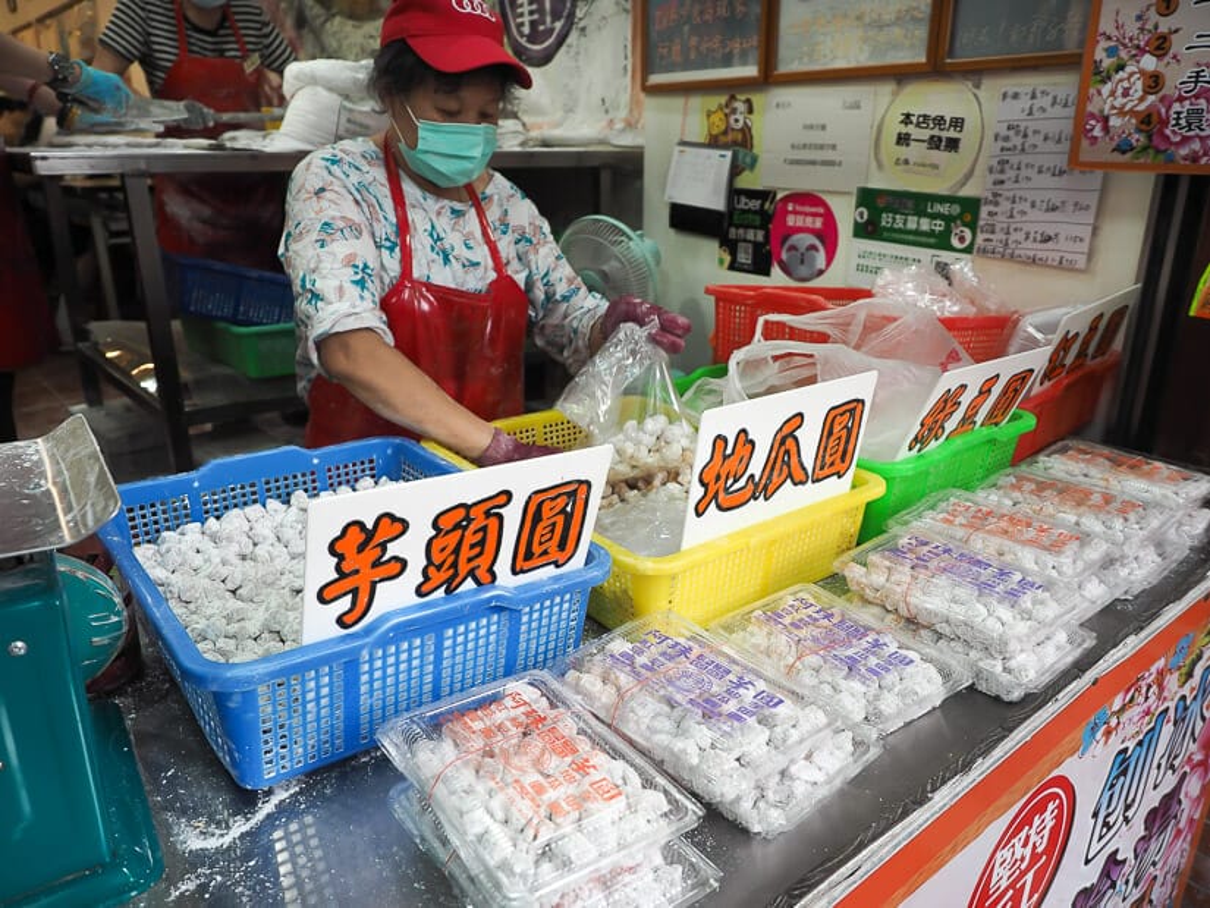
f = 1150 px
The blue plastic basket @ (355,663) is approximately 0.35 m in width.
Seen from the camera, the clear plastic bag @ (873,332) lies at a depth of 1.38 m.
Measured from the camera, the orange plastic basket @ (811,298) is 1.49 m away.
